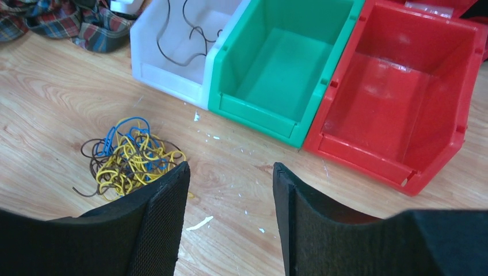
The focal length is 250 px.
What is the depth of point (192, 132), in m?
0.329
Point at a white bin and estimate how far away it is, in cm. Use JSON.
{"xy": [182, 80], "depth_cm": 30.5}
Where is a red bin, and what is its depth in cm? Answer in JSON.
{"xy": [388, 127], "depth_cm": 29.7}
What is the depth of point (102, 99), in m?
0.366
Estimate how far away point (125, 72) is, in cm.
37.8
